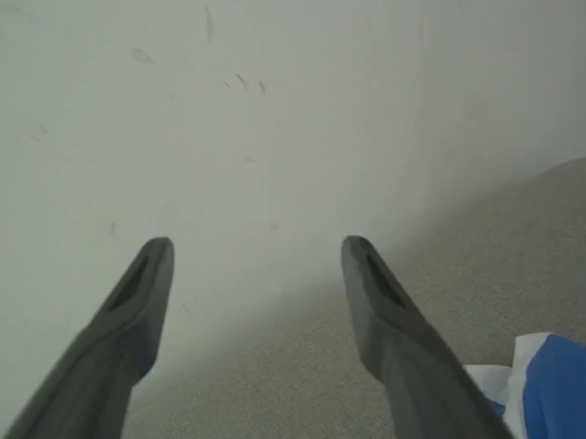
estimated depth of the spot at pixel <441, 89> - 52 cm
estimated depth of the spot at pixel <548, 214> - 46 cm
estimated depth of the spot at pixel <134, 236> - 39 cm
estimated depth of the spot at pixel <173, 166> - 38 cm
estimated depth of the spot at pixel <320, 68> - 42 cm
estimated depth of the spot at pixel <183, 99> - 36 cm
